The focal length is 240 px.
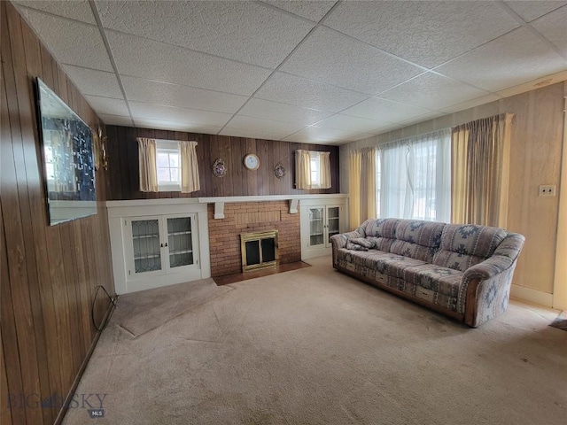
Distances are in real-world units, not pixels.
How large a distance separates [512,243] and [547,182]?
79 centimetres

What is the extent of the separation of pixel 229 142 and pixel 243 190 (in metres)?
0.89

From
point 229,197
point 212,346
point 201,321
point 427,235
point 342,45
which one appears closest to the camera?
point 342,45

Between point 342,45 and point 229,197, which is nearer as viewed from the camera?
point 342,45

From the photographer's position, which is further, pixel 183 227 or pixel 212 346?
pixel 183 227

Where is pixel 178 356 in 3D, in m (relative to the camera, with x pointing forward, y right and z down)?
(2.03, -0.88, 1.21)

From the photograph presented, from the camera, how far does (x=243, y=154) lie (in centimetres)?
443

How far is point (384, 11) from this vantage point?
1.40m

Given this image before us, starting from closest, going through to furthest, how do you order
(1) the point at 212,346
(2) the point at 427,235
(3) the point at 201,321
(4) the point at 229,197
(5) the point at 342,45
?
(5) the point at 342,45 → (1) the point at 212,346 → (3) the point at 201,321 → (2) the point at 427,235 → (4) the point at 229,197

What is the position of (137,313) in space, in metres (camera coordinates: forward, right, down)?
(2.80, -1.68, 1.17)

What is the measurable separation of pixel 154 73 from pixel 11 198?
4.67 ft

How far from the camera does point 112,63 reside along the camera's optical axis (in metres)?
1.86

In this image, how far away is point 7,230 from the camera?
1109 mm

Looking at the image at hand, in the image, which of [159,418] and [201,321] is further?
[201,321]

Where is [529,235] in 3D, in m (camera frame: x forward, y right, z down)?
(2.78, 2.82, 0.27)

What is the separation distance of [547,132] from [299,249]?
148 inches

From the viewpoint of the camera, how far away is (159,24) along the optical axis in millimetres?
1453

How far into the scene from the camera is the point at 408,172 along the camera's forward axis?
13.0 feet

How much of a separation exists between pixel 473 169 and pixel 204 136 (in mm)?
3968

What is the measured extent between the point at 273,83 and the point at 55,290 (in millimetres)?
2302

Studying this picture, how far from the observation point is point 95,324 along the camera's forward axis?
228 cm

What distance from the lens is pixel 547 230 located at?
8.69 ft

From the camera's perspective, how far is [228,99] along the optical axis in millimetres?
2643
